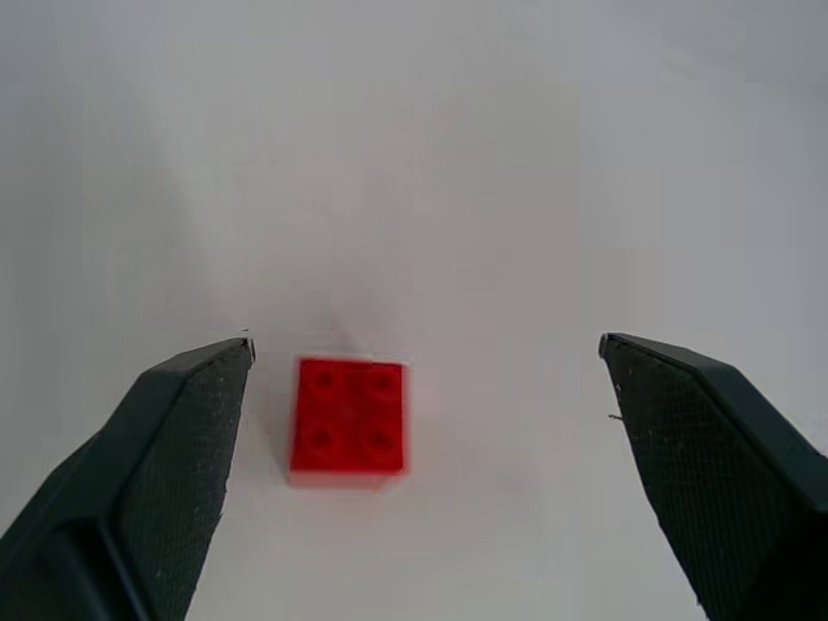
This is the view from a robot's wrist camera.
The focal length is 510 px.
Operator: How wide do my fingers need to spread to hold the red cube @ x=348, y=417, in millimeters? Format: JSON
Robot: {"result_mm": 31}
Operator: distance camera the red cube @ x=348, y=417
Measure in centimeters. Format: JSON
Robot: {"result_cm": 13.8}
